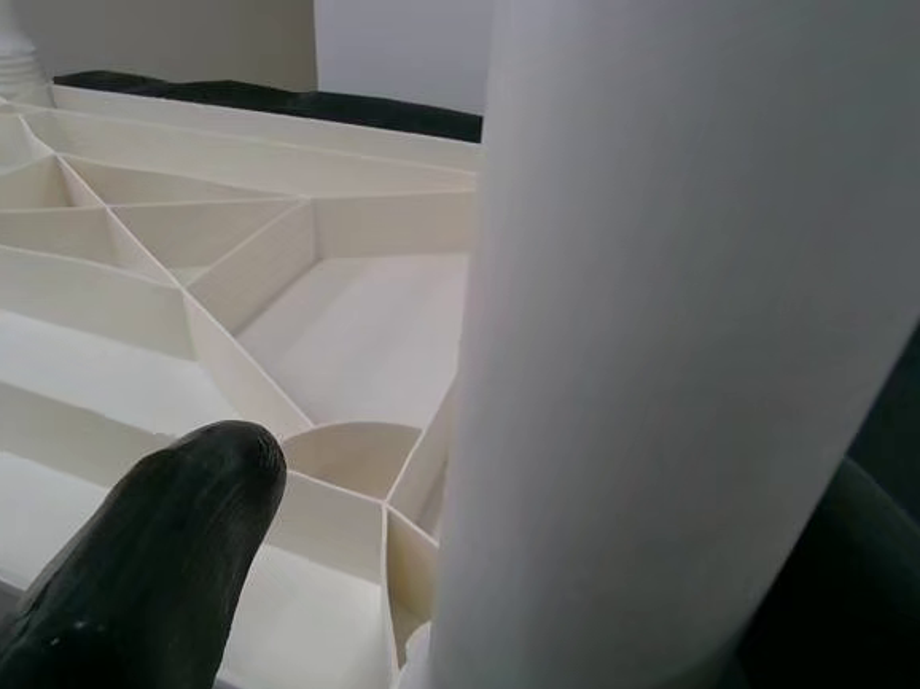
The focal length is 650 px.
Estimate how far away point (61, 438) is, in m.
0.170
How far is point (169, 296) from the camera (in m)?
0.223
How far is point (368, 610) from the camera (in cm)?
13.9
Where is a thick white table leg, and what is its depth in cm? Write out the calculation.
Pixel: (618, 572)
Endpoints: (462, 352), (864, 413)
Apparent span = sqrt((864 - 462)**2 + (413 - 352)**2) = 407 px
Actual span ~ 3.3 cm
Distance from the camera = focal length * actual span / apparent span = 650 * 3.3 / 407 = 5.3 cm
